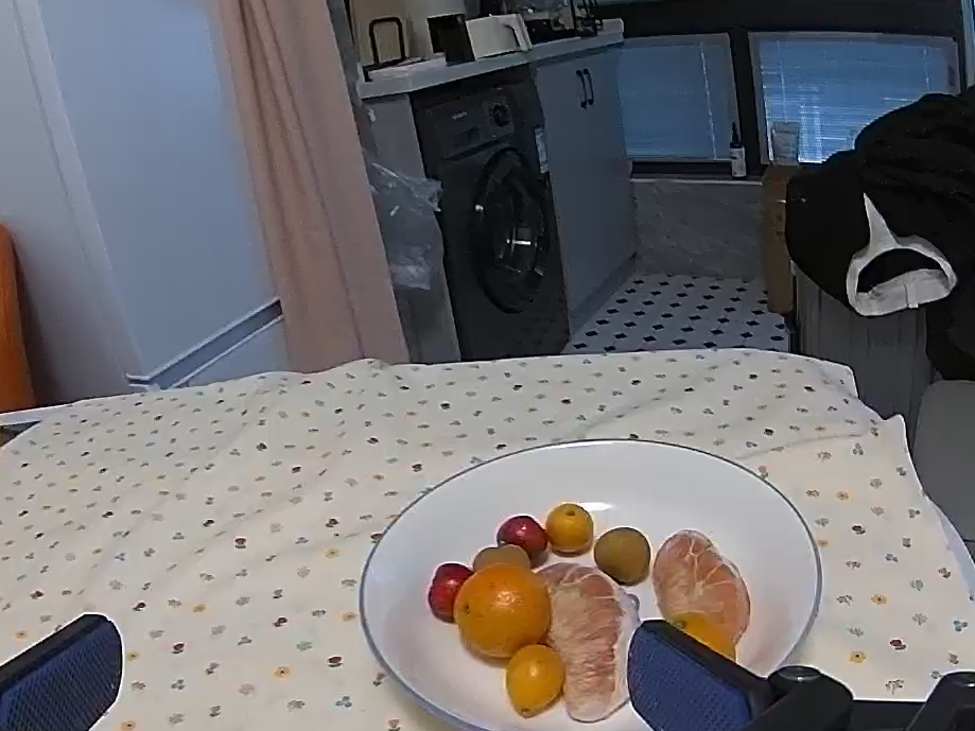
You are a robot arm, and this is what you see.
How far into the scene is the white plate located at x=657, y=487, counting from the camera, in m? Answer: Roughly 0.392 m from the viewpoint.
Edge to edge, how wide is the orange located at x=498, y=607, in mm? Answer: Something like 40 mm.
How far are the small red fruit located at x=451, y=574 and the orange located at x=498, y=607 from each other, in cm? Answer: I'd say 4.4 cm.
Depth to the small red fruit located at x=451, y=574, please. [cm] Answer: Roughly 36.2 cm.
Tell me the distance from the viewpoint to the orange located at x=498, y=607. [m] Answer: It's about 0.321 m away.
